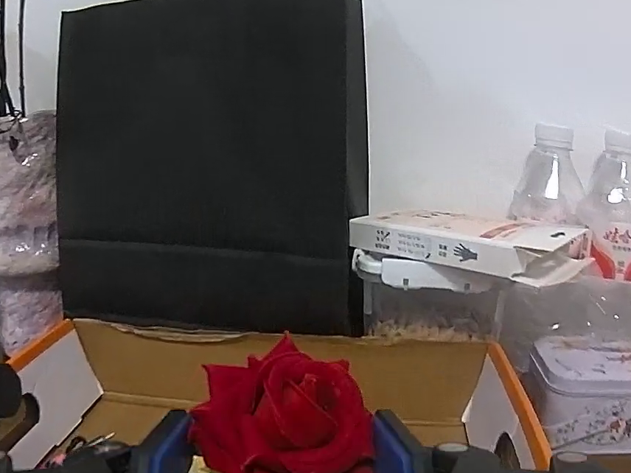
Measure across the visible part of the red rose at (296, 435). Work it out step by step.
Real size ≈ 4.0 cm
Endpoints: (217, 471), (364, 405)
Size in pixels = sqrt((364 - 217)^2 + (471 - 405)^2) = 161 px
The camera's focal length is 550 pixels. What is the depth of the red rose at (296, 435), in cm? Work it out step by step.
Depth = focal length * real size / size in pixels = 550 * 4.0 / 161 = 13.7 cm
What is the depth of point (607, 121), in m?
0.391
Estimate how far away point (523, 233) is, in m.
0.333
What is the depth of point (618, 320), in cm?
38.8
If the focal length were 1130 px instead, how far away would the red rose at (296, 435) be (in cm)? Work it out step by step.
Depth = focal length * real size / size in pixels = 1130 * 4.0 / 161 = 28.1 cm
